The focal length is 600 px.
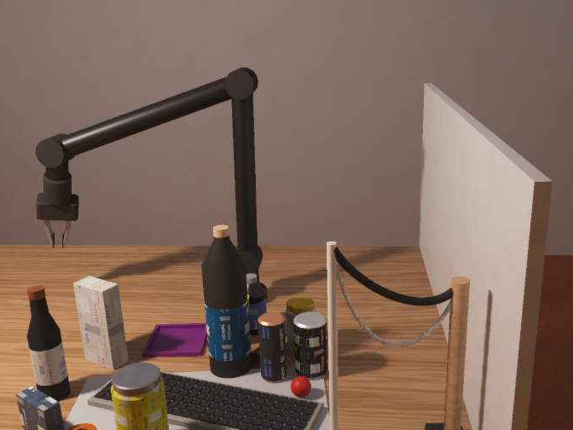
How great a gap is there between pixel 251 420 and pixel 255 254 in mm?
516

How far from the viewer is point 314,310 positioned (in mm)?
1293

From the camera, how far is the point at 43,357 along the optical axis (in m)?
1.138

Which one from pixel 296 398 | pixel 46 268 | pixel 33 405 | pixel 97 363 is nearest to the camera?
pixel 33 405

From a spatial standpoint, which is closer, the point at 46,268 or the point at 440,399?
the point at 440,399

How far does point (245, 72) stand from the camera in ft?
4.450

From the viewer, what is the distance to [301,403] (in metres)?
1.104

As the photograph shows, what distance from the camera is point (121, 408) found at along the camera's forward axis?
37.71 inches

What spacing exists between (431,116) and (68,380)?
1.082 meters

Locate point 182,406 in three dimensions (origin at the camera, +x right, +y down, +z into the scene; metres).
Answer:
(-0.194, 0.355, 1.111)

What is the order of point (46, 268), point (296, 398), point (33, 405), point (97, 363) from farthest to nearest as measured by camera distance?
point (46, 268) > point (97, 363) > point (296, 398) > point (33, 405)

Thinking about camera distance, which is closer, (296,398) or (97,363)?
(296,398)

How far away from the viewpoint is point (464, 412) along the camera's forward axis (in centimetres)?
109.3

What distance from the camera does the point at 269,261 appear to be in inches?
71.67

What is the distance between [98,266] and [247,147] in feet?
2.323

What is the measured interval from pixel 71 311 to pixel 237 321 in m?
0.580

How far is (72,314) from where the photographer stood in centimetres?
153.1

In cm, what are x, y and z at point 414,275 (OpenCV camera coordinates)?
(36.2, 16.9, 168.4)

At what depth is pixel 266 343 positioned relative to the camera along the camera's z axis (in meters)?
1.173

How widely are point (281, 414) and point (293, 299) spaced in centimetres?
28.8

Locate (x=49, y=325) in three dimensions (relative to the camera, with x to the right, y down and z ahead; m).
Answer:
(-0.449, 0.209, 1.138)

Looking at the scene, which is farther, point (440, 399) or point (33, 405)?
point (440, 399)

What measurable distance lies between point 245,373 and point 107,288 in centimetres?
33.1
